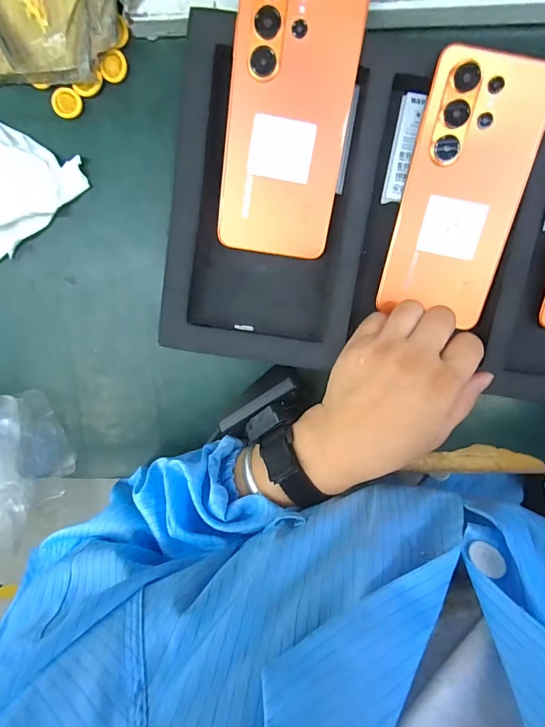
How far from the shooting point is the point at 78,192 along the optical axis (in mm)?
302

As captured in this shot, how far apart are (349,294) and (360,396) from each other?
0.07 metres

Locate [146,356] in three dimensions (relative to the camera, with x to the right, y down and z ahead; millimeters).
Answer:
(-103, -5, 329)

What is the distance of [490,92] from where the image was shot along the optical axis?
25.2 centimetres

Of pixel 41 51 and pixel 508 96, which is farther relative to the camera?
pixel 41 51

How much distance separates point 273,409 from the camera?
0.29m

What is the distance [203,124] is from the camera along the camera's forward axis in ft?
0.88

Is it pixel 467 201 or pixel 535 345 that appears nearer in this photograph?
pixel 467 201

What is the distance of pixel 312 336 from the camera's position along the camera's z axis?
1.012 feet

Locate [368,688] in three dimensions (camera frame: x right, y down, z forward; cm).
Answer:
(3.8, 12.8, 15.9)

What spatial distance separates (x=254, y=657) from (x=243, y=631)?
0.51 inches

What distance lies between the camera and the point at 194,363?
0.33 meters

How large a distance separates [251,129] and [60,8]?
15.9 cm

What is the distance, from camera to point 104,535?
0.28m

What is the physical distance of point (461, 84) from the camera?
0.821ft

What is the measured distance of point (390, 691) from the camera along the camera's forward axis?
161mm

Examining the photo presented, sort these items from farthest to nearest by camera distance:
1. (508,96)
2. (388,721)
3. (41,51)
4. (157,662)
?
(41,51)
(508,96)
(157,662)
(388,721)

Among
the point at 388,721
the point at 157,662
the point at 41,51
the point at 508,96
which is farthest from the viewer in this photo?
the point at 41,51

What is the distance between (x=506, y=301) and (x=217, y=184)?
22.0cm

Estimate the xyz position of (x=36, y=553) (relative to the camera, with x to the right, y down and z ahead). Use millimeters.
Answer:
(-179, 143, 305)

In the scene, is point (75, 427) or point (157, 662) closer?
point (157, 662)

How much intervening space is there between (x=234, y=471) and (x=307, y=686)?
0.15 meters

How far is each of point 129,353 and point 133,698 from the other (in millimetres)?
223
